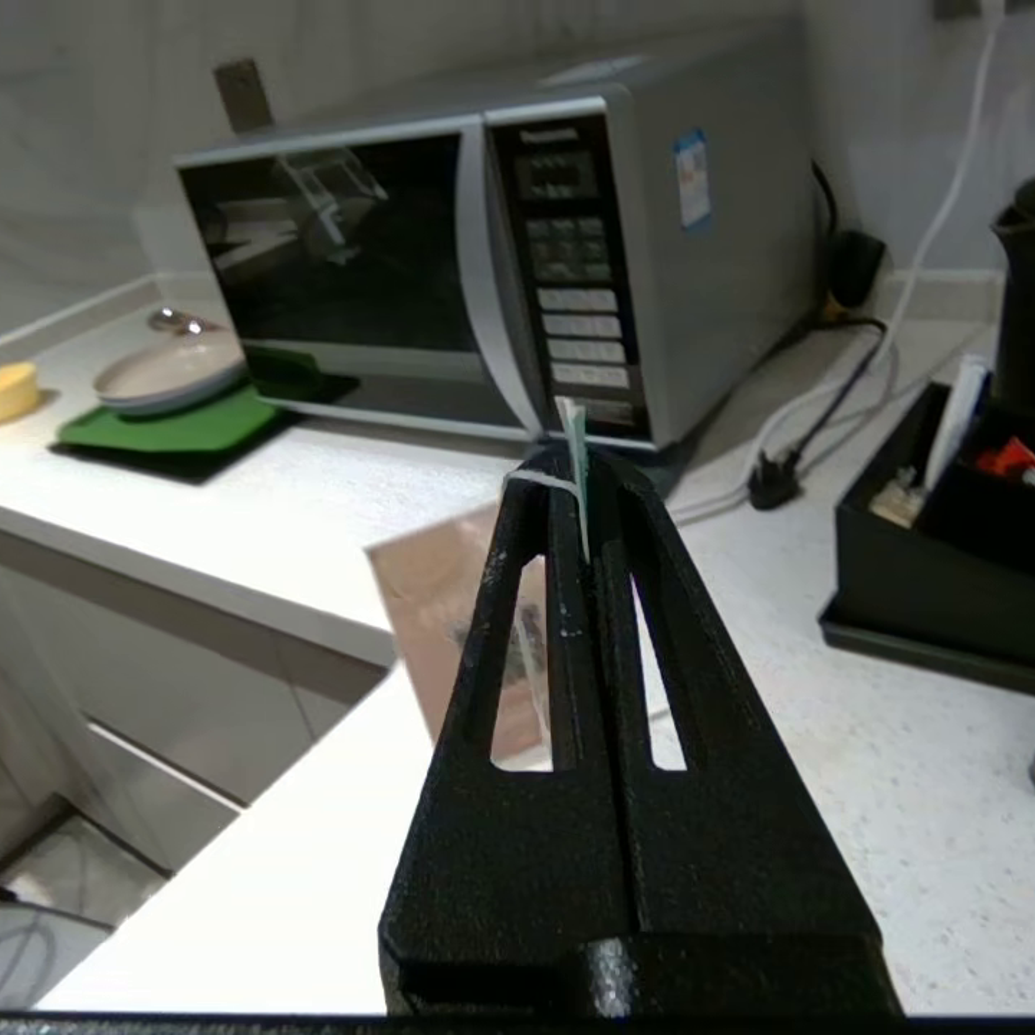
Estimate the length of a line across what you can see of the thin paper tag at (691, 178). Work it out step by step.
Actual span ~ 6.3 cm
Edges: (688, 133), (696, 226)
Span in the image = sqrt((696 - 688)**2 + (226 - 133)**2) = 93 px
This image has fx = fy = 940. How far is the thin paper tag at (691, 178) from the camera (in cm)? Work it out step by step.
Depth = focal length * actual span / span in the image = 940 * 6.3 / 93 = 63.7 cm
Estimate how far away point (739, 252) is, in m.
0.74
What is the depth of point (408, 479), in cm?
80.7
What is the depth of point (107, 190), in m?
1.45
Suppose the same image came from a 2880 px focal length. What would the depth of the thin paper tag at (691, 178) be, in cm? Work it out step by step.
Depth = focal length * actual span / span in the image = 2880 * 6.3 / 93 = 195.1 cm
